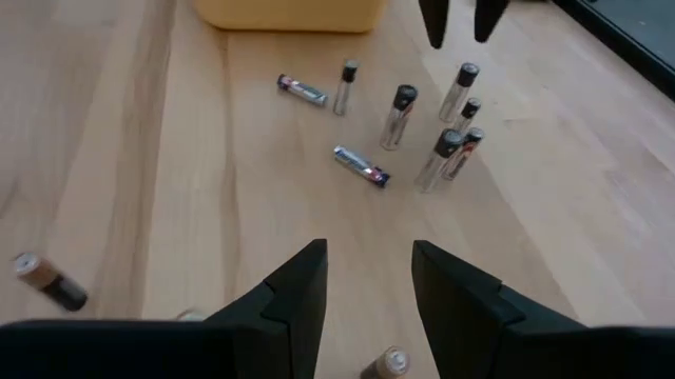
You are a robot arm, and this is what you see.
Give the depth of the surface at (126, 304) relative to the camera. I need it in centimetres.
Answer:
16.0
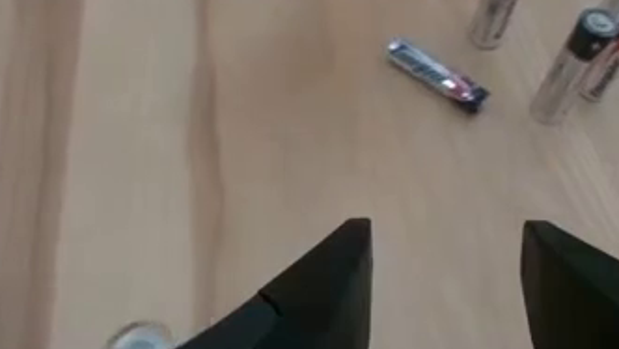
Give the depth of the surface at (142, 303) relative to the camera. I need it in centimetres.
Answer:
17.9
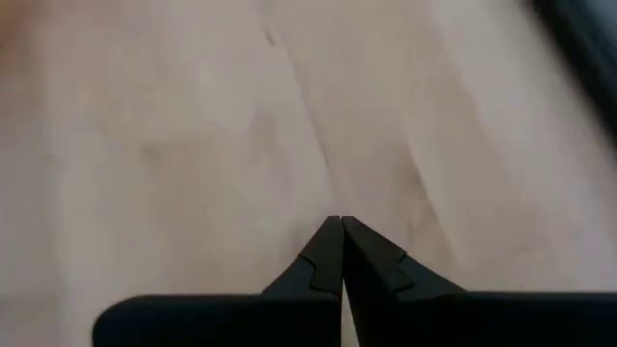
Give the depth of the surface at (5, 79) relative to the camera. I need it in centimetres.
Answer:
16.2
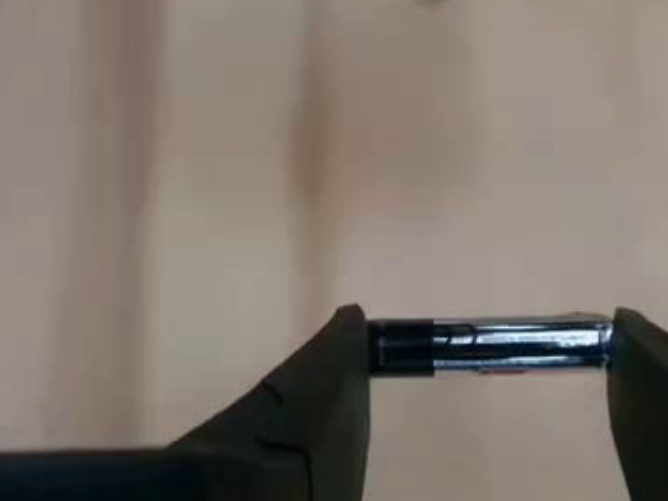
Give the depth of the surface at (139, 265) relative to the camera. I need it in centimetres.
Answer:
16.7
